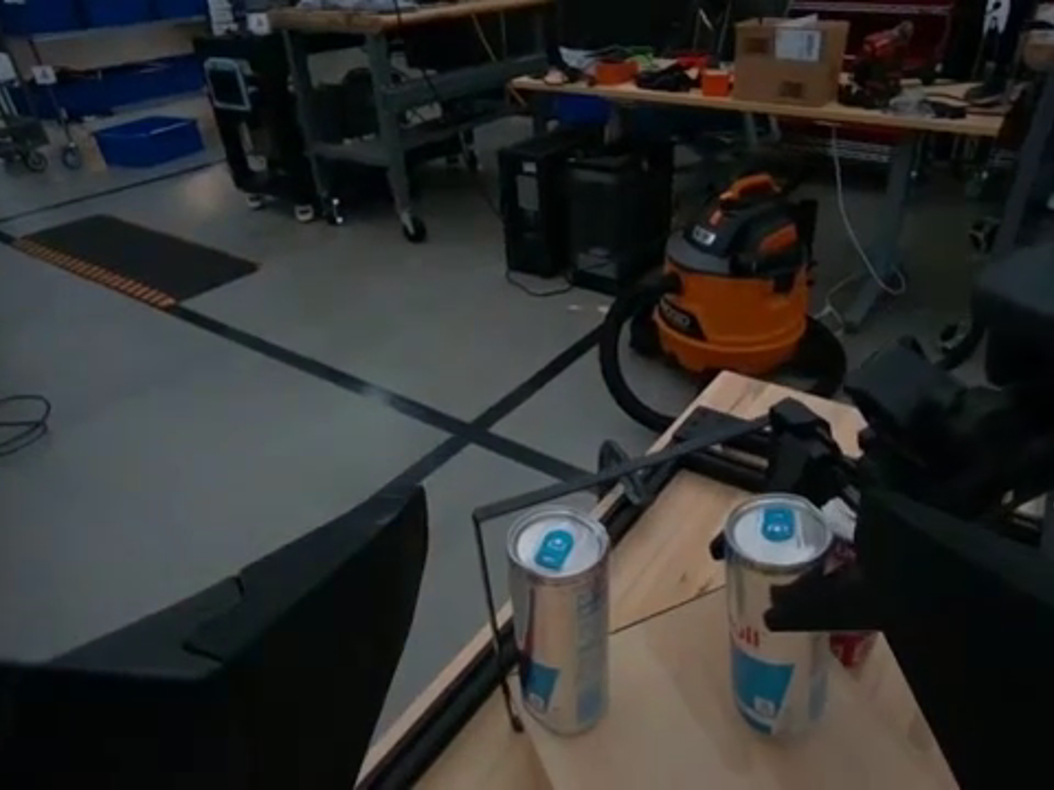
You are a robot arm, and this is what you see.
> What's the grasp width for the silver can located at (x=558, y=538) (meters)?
0.048 meters
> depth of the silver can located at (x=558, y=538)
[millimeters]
370 millimeters
